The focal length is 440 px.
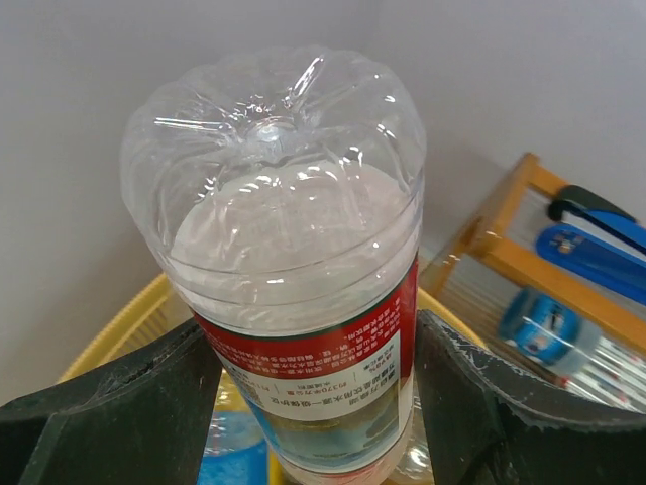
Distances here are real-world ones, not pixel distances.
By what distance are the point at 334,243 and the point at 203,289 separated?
0.095ft

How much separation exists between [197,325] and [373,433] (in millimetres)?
61

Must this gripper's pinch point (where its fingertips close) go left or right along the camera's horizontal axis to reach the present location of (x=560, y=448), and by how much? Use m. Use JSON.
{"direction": "right", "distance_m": 0.029}

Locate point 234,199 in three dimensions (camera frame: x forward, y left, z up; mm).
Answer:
(95, 19, 9)

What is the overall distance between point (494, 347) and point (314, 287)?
41.4 centimetres

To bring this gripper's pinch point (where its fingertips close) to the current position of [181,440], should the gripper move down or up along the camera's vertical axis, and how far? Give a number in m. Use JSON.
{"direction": "down", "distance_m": 0.022}

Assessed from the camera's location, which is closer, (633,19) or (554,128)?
(633,19)

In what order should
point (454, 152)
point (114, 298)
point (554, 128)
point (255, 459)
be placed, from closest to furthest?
point (255, 459), point (114, 298), point (554, 128), point (454, 152)

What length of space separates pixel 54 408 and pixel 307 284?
0.156ft

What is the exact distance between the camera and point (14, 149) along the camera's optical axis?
0.172 m

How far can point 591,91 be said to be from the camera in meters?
0.354

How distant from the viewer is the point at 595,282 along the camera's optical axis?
0.323 metres

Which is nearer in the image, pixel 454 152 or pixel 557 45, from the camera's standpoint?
pixel 557 45

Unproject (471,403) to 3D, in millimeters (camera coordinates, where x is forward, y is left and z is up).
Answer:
(82, -29, -31)

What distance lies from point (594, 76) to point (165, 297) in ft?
1.217

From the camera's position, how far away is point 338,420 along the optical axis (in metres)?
0.116

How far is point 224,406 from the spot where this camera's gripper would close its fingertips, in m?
0.149

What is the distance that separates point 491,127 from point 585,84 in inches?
3.88

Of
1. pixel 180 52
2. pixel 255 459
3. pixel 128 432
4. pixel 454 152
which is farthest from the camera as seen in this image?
pixel 454 152

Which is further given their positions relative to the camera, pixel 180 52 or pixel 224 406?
pixel 224 406

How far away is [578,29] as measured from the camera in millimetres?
329

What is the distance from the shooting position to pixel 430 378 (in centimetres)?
11.8

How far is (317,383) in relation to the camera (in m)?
0.104

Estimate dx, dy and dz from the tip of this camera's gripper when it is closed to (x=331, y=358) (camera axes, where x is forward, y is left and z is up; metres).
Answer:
(-0.050, -0.003, -0.001)

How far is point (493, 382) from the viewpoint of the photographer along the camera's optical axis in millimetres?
82

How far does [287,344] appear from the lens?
0.093 meters

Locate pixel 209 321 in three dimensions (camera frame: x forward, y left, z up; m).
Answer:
(0.096, 0.025, -0.017)
